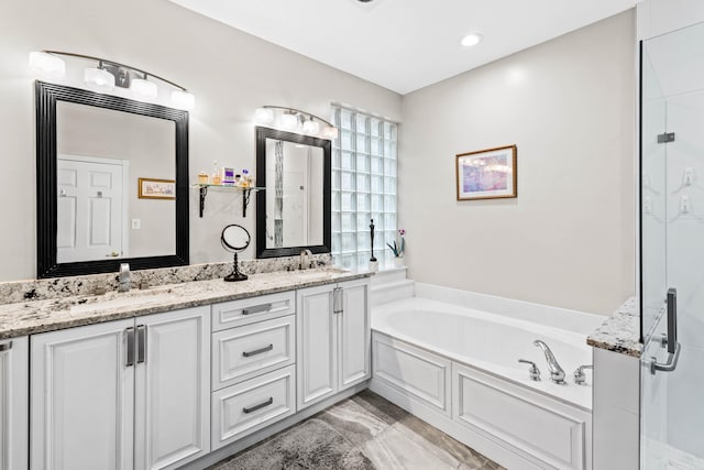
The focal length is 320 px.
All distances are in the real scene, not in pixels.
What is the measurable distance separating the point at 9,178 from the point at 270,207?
1417 mm

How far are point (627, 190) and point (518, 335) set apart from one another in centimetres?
126

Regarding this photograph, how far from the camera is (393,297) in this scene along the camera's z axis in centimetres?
331

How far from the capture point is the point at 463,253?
3094mm

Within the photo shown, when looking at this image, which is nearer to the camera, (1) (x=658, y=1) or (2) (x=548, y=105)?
(1) (x=658, y=1)

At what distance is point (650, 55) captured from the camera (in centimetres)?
122

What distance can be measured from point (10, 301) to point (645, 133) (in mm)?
2822

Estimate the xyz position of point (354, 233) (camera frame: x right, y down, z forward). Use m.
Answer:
(0.03, -0.01, 3.35)

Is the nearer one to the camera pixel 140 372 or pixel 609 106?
pixel 140 372

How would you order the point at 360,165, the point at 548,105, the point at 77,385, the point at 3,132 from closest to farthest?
the point at 77,385
the point at 3,132
the point at 548,105
the point at 360,165

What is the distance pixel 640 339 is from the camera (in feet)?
3.83

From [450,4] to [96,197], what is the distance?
2447mm

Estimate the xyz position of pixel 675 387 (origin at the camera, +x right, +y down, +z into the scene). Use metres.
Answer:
(1.76, 0.83, 1.75)

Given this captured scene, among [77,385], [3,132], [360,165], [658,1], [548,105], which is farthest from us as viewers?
[360,165]

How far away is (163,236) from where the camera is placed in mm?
2041

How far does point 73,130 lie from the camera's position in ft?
5.74

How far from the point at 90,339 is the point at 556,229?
2962 mm

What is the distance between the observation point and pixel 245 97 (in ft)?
7.93

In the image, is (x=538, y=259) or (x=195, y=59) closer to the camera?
(x=195, y=59)

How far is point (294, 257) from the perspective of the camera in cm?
269

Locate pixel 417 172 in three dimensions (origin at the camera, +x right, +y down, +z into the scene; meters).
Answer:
(0.70, -0.67, 3.46)

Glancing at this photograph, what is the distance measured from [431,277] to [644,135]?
94.6 inches

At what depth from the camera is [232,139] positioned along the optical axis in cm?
235
